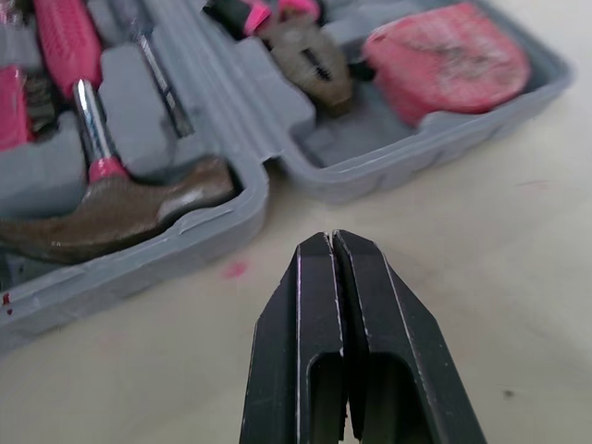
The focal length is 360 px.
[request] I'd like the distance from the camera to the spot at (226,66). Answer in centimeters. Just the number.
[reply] 14
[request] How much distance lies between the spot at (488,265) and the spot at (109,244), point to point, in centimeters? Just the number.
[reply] 12
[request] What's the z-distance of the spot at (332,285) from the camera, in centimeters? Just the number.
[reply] 7
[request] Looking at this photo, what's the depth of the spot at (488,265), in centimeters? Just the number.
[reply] 11
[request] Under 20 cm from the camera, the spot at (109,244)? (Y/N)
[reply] Y
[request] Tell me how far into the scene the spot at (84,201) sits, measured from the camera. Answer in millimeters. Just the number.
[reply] 110
